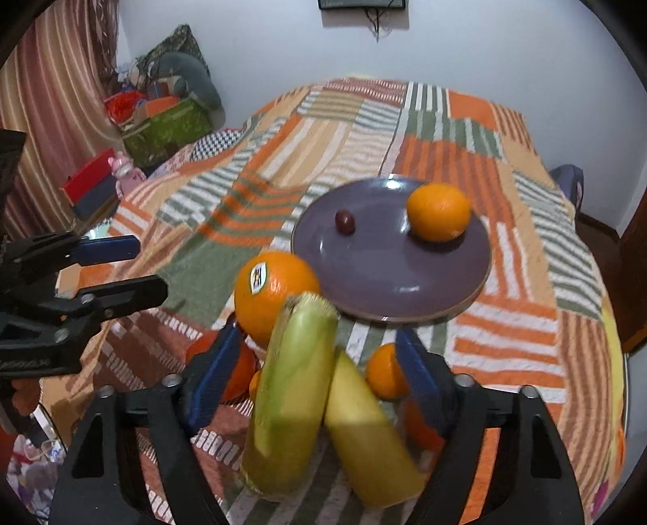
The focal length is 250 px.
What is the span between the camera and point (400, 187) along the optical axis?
0.272 m

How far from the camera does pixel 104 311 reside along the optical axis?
0.085m

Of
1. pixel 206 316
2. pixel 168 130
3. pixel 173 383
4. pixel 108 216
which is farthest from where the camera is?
pixel 168 130

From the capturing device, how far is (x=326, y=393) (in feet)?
0.380

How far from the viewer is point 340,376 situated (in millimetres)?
131

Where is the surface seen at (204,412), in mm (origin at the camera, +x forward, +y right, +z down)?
(66, -37, 48)

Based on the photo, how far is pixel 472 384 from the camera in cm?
6.7

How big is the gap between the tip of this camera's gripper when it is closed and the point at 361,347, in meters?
0.057

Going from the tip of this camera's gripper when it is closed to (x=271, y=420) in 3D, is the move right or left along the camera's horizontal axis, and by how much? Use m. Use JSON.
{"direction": "left", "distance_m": 0.021}

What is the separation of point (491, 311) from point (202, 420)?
0.213 metres

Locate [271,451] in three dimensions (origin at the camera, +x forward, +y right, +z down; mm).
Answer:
(88, -20, 81)

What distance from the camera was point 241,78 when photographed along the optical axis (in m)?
1.111

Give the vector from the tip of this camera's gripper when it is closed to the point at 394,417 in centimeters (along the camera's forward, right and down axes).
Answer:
(0.5, 4.9, 6.0)

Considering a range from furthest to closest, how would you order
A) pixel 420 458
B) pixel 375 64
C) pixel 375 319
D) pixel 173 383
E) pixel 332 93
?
pixel 375 64 → pixel 332 93 → pixel 375 319 → pixel 420 458 → pixel 173 383

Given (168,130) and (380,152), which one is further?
(168,130)

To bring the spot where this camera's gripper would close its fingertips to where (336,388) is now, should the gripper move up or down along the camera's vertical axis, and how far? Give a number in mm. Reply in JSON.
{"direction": "down", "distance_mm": 29}

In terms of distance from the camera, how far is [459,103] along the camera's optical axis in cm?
41.4

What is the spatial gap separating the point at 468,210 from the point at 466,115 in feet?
1.256

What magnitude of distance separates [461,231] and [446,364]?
0.155 m

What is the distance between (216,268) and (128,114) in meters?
1.610

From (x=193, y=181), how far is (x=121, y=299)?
0.323 m

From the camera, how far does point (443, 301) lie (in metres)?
0.174

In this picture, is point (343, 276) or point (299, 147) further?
point (299, 147)

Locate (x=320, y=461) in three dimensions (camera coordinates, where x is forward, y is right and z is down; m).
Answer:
(0.118, 0.002, 0.117)

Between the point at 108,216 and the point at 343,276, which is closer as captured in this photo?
the point at 343,276

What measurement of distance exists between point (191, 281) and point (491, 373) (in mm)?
285

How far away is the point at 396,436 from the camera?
0.323ft
